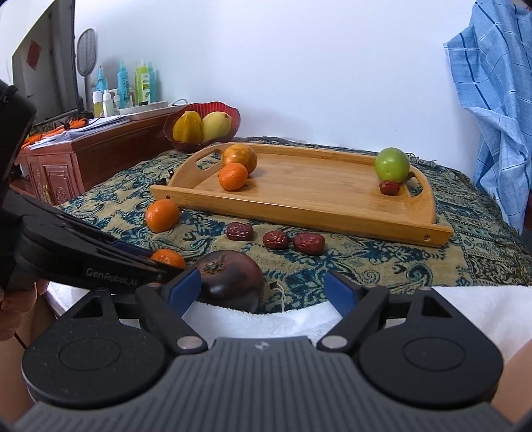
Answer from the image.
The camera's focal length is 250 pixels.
Q1. Give me the depth of the brownish orange fruit located at (161,215). Reply in plain English.
A1. From where the picture was taken, the brownish orange fruit located at (161,215) is about 25.9cm away.

Q2. Give me the depth of the red bowl located at (235,117). Reply in plain English.
A2. From where the picture was taken, the red bowl located at (235,117) is about 65.6cm away.

Q3. Give me the depth of the green fruit located at (392,165). Reply in plain English.
A3. From where the picture was taken, the green fruit located at (392,165) is about 33.0cm away.

Q4. Give me the depth of the red date located at (311,243). Reply in plain English.
A4. From where the picture was taken, the red date located at (311,243) is about 22.6cm away.

Q5. Give me the depth of the wooden tray located at (300,186). Reply in plain English.
A5. From where the picture was taken, the wooden tray located at (300,186) is about 35.1cm away.

